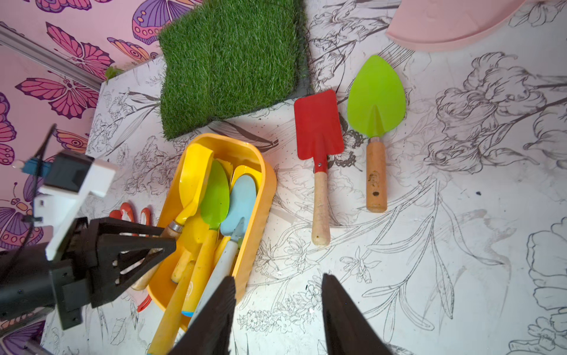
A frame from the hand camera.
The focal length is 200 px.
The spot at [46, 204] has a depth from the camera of 17.4 cm.
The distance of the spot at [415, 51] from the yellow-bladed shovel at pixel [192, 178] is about 34.8 cm.
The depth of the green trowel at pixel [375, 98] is 27.0 cm.
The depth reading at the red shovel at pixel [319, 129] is 29.3 cm.
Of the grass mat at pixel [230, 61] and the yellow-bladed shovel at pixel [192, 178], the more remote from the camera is the grass mat.
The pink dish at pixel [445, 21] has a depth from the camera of 25.8 cm.
